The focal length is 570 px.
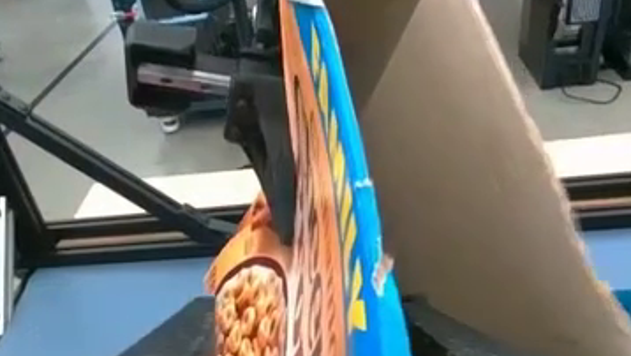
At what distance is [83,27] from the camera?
176.71 inches

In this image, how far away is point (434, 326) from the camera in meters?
0.090

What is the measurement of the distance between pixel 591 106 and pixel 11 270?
2.505 m

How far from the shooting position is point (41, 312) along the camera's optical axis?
584mm

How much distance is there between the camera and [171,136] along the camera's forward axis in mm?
2740

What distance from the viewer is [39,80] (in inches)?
143.25

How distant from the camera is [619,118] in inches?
96.57

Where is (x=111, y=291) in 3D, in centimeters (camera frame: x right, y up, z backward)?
(-22.7, -12.7, -60.3)

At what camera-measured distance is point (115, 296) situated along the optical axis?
594 millimetres

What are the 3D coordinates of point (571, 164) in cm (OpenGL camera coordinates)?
(29.0, 1.3, -69.1)

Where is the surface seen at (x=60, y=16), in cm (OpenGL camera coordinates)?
(-219.3, 138.7, -473.0)

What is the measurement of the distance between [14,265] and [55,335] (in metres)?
0.112

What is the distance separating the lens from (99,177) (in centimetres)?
58.6

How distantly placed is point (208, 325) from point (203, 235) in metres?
0.550

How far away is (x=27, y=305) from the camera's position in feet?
1.952
